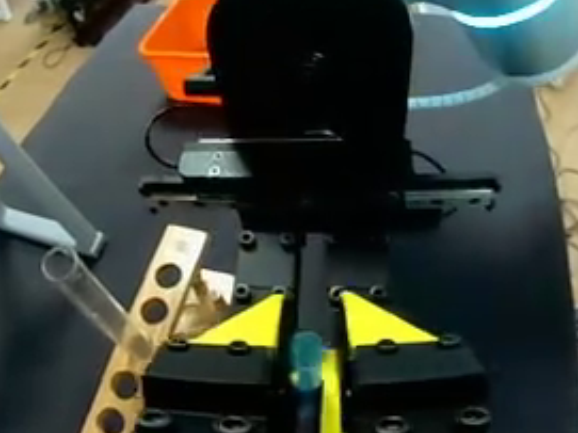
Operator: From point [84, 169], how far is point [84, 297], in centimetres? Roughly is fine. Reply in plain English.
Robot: As the crow flies, point [84, 169] to point [84, 297] is 35 centimetres.
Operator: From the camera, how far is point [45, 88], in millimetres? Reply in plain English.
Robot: From the viewpoint of this photo, point [45, 88] is 1935 millimetres away.
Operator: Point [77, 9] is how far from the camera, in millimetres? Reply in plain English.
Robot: The estimated depth of point [77, 9] from the camera is 2189 millimetres.
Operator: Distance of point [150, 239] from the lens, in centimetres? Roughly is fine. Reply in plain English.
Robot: Looking through the camera, point [150, 239] is about 46 centimetres away.
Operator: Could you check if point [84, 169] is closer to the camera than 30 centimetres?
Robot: no
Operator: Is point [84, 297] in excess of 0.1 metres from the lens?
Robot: yes
